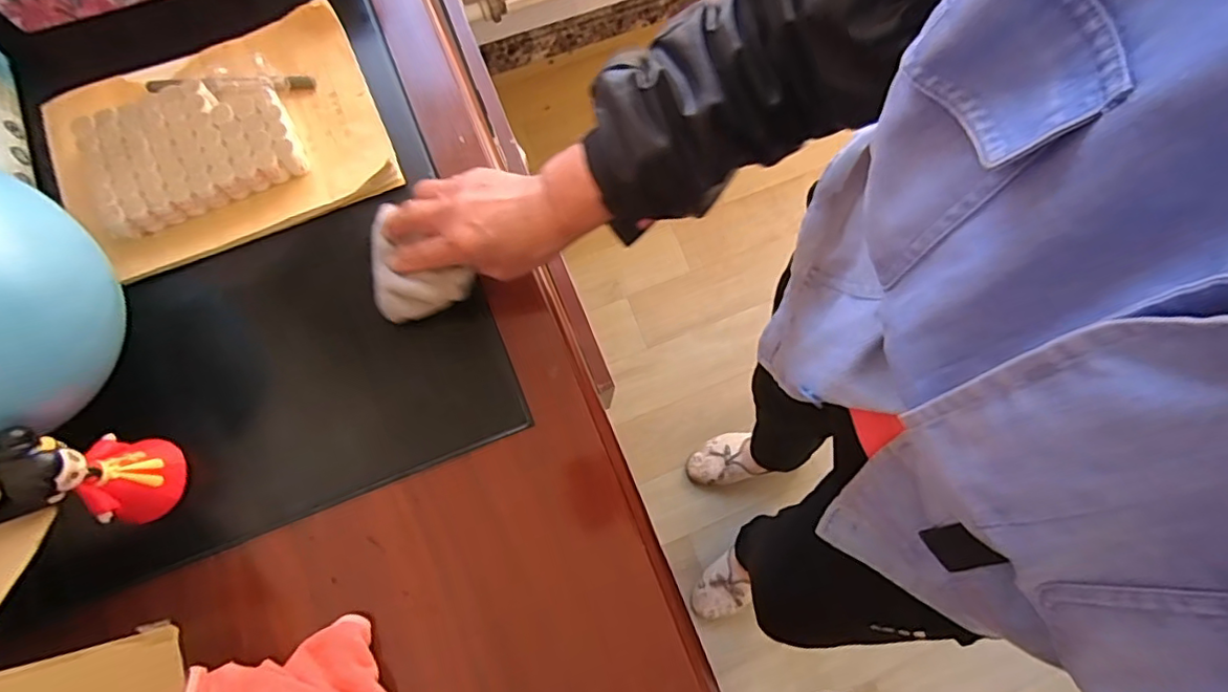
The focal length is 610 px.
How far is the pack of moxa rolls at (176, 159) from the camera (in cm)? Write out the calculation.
Edge pixels: (87, 187), (286, 111)
Real size ≈ 17.4 cm
Apparent size = √((286 - 87)² + (187 - 111)²) = 213 px
Depth = focal length × real size / apparent size = 610 × 17.4 / 213 = 49.8 cm
